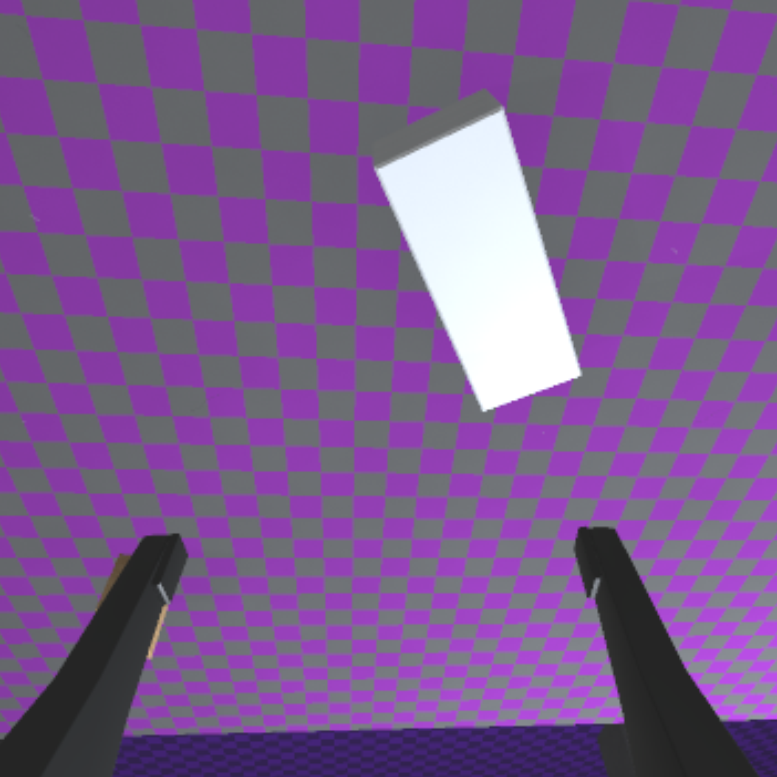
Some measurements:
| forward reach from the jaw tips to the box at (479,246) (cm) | 7 |
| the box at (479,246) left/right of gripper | right |
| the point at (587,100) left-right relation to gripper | right |
